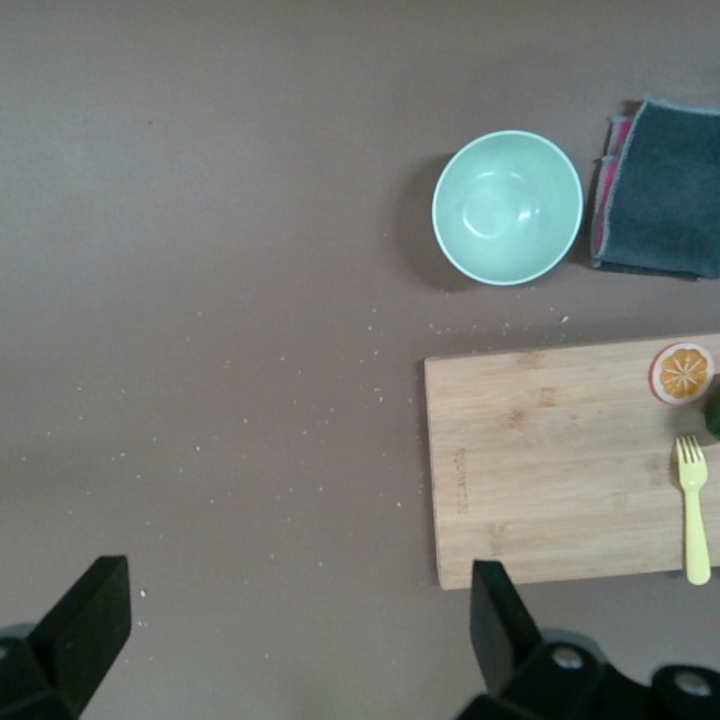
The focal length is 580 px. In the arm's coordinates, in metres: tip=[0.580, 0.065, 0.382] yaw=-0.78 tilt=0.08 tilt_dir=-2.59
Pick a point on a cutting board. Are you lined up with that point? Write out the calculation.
Cutting board: at (555, 464)
Where the gripper would land: (336, 346)
Gap right in the picture ≈ 0.207 m
Gap up in the picture ≈ -0.114 m
Picture right, in the arm's axes = (cos(yaw), sin(yaw)) = (cos(-0.78), sin(-0.78)) = (0.711, -0.703)
Picture up, in the arm's axes = (-sin(yaw), cos(yaw)) = (0.703, 0.711)
Move = gap right × picture right + gap up × picture up = 0.207 × (0.711, -0.703) + (-0.114) × (0.703, 0.711) = (0.067, -0.227) m
Target = tip + move = (0.580, 0.065) + (0.067, -0.227) = (0.647, -0.162) m
Distance to move = √(0.067² + (-0.227)²) = 0.237 m
Lined up (within 0.02 m)? 0.237 ≥ 0.02, so no
